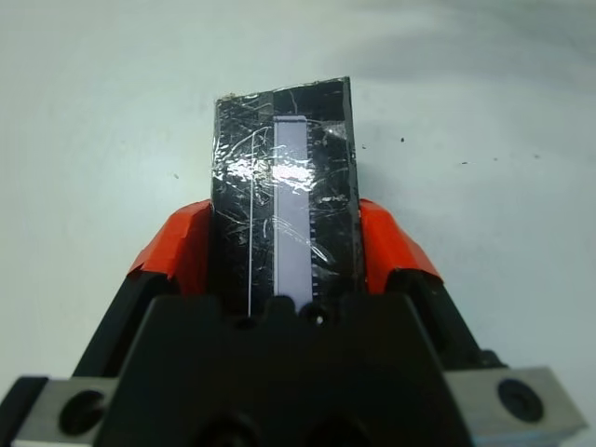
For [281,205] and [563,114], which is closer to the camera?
[281,205]

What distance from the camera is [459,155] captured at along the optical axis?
0.152m

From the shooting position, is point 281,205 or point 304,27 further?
point 304,27

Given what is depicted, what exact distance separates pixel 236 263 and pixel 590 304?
0.166 metres

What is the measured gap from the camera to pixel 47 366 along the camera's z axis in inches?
5.61

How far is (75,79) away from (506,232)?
27.7 cm

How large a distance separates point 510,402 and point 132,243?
0.542 ft

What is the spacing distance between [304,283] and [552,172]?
0.150m

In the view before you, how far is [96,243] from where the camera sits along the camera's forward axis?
15.8cm

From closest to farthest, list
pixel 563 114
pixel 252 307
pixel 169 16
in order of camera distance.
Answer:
pixel 252 307 → pixel 563 114 → pixel 169 16

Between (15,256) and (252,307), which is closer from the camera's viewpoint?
(252,307)

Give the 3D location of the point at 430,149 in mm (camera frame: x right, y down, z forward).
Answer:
(83, -46, 154)

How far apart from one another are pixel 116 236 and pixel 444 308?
6.33 inches

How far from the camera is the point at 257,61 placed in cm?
18.1

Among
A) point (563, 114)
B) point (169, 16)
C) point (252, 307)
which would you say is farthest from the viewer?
point (169, 16)

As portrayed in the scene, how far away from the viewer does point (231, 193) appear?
4.48 inches

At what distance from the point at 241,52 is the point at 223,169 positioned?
0.373ft

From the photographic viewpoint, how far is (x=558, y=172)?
14.5 centimetres

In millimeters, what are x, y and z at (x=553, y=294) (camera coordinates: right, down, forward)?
(129, 29, 130)

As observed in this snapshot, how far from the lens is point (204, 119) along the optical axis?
172 mm

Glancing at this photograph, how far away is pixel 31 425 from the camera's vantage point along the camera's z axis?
0.046 m

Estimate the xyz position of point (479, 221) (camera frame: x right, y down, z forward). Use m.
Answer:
(0.101, -0.006, 0.142)

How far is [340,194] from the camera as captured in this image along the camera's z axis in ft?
0.348
